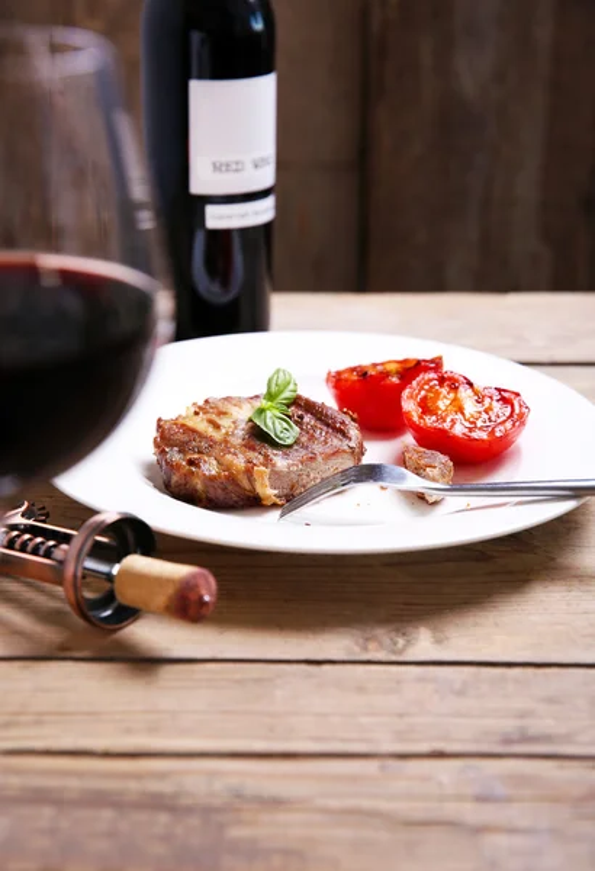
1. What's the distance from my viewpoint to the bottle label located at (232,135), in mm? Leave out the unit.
1062
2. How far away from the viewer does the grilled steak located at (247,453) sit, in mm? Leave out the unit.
902
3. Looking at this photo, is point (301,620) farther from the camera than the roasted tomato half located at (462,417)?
no
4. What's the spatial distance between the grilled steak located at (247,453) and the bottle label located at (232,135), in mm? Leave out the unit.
240
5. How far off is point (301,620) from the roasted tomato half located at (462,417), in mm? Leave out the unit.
182
